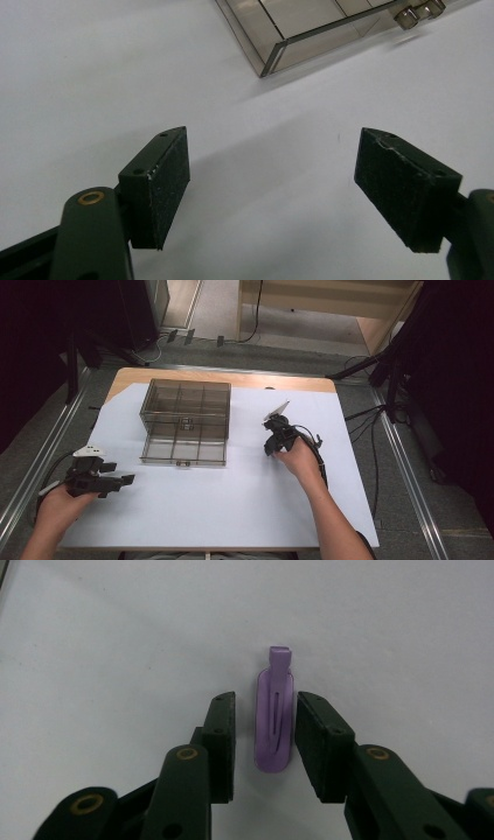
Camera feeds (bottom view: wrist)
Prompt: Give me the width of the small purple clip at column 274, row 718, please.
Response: Something like 1.3 cm.

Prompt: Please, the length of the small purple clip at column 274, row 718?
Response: It's about 5.0 cm long.

